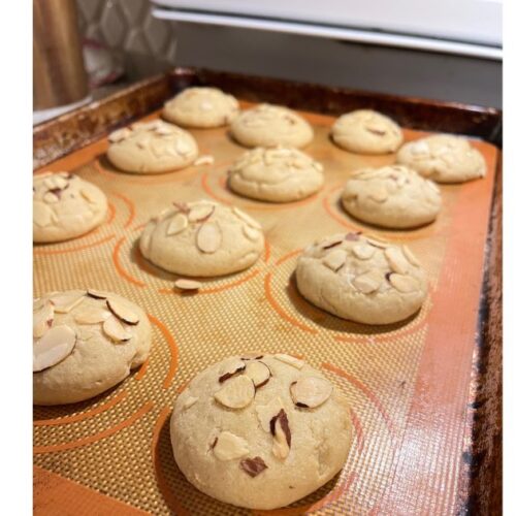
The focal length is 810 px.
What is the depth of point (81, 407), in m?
0.28
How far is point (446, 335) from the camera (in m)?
0.31
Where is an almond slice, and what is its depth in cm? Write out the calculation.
Pixel: (281, 434)
Endpoints: (281, 410), (282, 459)
Span in pixels = sqrt((282 - 281)^2 + (459 - 410)^2) = 49 px
True span: about 1.5 cm
Depth = focal length * true span / span in pixels = 810 * 1.5 / 49 = 24.8 cm
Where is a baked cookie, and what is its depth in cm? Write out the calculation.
Pixel: (261, 429)
Endpoints: (170, 433), (350, 425)
Span in pixels = sqrt((350 - 170)^2 + (433 - 425)^2) = 180 px
True span: about 5.6 cm
Depth = focal length * true span / span in pixels = 810 * 5.6 / 180 = 25.2 cm
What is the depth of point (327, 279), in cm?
32.3
